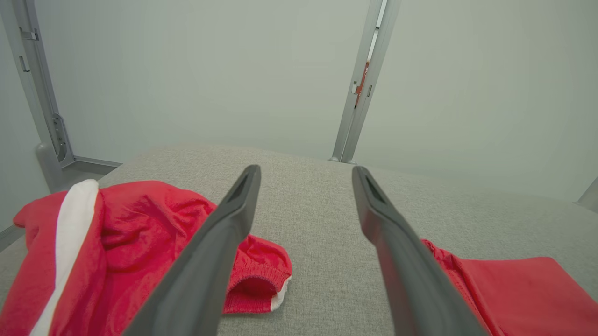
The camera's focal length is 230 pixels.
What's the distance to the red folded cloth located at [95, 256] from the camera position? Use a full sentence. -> Relative to the camera, the red folded cloth located at [95, 256] sits at a depth of 17.3cm.
